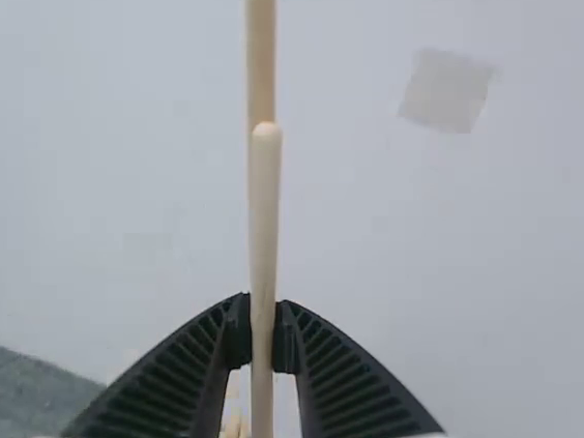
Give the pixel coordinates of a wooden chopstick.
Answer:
(265, 228)

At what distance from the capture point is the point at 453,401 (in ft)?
1.35

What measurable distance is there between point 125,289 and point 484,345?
32.5cm

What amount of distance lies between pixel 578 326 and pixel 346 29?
0.30 meters

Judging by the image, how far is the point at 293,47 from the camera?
365 millimetres

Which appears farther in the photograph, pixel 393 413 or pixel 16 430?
pixel 16 430

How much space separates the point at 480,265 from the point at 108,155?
331 millimetres

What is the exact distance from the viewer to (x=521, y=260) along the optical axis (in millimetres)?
370

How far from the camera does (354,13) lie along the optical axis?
1.157 feet

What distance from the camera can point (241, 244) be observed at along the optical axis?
1.350 ft

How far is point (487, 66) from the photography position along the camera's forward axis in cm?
34.4

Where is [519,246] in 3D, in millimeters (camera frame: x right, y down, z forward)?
(180, 22, 368)

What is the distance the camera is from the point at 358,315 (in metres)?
0.41

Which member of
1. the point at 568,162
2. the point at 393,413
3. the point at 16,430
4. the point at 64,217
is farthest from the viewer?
the point at 64,217

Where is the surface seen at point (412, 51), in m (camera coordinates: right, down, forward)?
(0.091, -0.126, 0.351)

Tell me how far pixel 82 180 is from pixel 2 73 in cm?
11.5

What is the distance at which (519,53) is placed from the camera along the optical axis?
0.34m

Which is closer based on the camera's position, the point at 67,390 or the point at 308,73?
the point at 308,73
